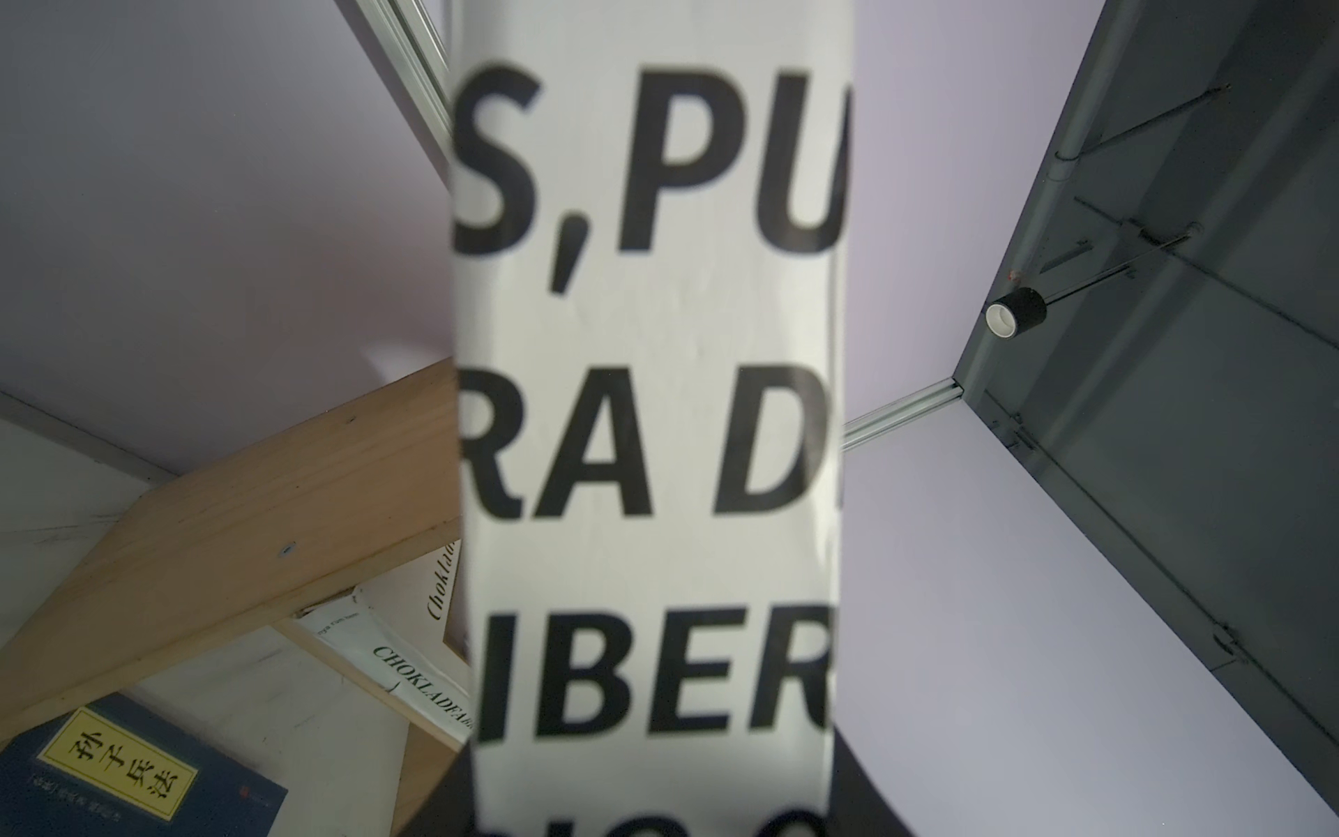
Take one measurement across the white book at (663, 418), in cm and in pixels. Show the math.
Real size ≈ 4.2 cm
Endpoints: (459, 418), (842, 418)
Size in pixels = 842 - 459 = 383 px
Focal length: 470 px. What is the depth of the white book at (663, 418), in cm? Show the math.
Distance from the camera = focal length * real size / size in pixels = 470 * 4.2 / 383 = 5.2 cm
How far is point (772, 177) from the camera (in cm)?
5.0
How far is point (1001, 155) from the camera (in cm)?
50.1
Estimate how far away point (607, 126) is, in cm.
4.8
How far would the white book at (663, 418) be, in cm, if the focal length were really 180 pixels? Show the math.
Distance from the camera = focal length * real size / size in pixels = 180 * 4.2 / 383 = 2.0 cm
